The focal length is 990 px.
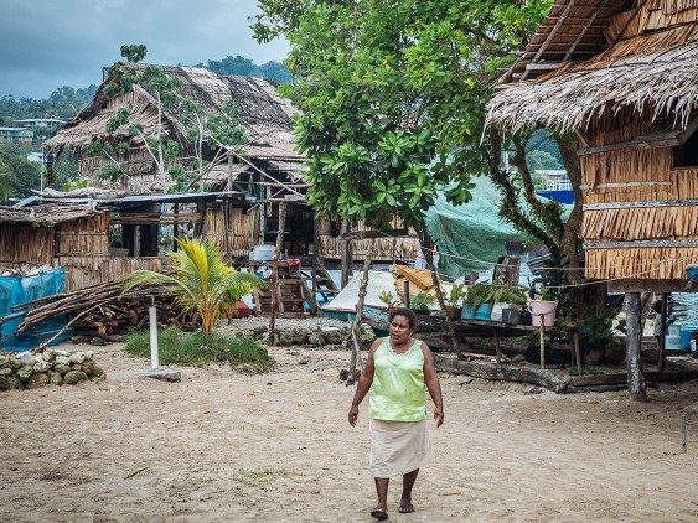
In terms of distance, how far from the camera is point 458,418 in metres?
12.2

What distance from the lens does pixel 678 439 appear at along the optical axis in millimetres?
10377

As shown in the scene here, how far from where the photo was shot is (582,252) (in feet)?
51.6

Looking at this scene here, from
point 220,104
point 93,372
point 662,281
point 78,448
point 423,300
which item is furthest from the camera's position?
point 220,104

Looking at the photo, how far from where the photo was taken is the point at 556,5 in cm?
1217

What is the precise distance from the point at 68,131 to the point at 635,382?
2488cm

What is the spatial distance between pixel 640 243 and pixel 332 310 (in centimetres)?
1176

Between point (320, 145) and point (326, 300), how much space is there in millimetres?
9763

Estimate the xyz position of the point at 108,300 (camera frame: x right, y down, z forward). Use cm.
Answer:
(-459, 75, 1908)

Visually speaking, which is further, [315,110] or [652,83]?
[315,110]

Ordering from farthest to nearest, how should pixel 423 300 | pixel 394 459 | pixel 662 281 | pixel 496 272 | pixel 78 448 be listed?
pixel 496 272 > pixel 423 300 > pixel 662 281 > pixel 78 448 > pixel 394 459

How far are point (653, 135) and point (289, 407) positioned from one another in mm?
5676

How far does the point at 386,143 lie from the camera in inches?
590

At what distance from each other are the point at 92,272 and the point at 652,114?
13.5 m

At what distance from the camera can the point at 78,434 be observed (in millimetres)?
10773

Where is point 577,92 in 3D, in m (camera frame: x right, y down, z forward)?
(2.62, -1.95, 11.25)

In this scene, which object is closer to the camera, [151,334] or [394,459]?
[394,459]

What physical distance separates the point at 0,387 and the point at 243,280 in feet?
14.8

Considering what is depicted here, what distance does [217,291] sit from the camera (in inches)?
650

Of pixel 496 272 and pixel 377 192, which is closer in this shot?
pixel 377 192

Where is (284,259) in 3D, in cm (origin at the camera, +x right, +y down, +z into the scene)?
(-160, -5, 2461)

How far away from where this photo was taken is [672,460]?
927cm

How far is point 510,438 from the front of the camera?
10.8m
